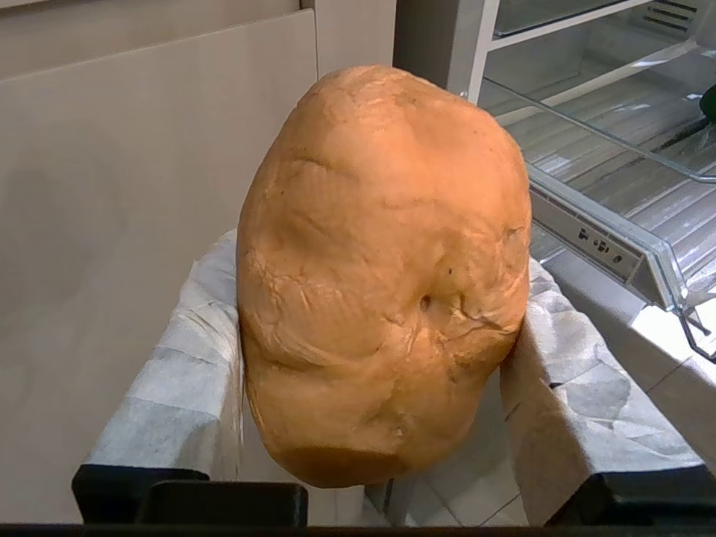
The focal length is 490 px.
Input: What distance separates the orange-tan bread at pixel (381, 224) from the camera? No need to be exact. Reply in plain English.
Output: Roughly 0.10 metres from the viewpoint.
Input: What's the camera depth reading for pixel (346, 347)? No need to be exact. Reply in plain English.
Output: I'd estimate 0.10 metres.
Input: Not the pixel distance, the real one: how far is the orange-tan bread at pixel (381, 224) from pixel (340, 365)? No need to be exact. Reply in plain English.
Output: approx 0.03 metres
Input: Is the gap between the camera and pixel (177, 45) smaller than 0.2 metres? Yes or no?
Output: No
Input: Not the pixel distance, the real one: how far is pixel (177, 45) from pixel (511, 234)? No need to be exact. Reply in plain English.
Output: roughly 0.25 metres
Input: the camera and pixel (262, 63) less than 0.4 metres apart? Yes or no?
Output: Yes
